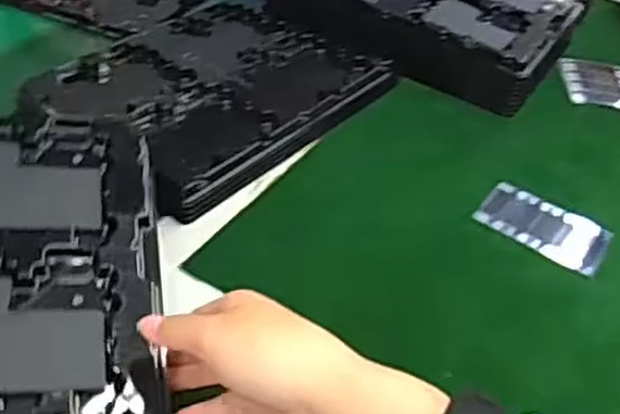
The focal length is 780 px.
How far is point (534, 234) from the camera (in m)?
0.63
